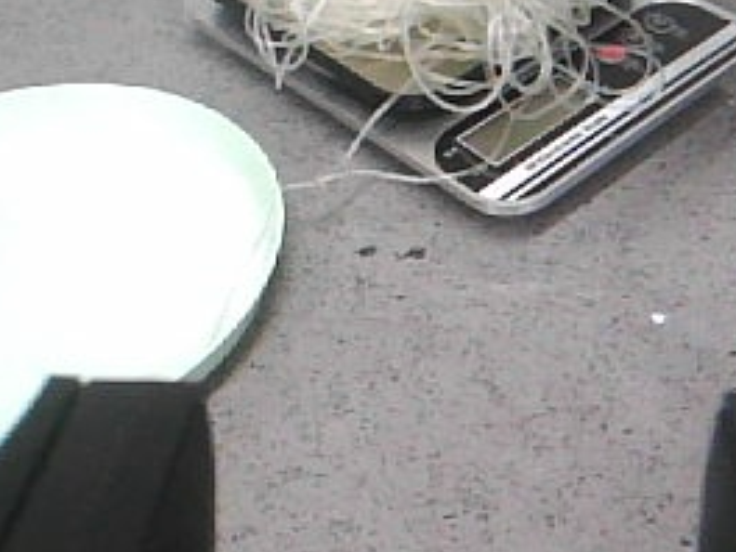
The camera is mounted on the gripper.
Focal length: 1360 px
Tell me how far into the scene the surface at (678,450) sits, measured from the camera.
Close to 40.6 cm.

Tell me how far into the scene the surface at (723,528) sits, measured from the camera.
Close to 10.8 cm.

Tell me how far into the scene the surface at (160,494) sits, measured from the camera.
Close to 9.9 cm.

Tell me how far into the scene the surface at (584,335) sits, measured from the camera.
Close to 44.2 cm.

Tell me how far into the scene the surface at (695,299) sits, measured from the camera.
Close to 44.9 cm.

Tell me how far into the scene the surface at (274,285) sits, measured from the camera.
Close to 47.3 cm.

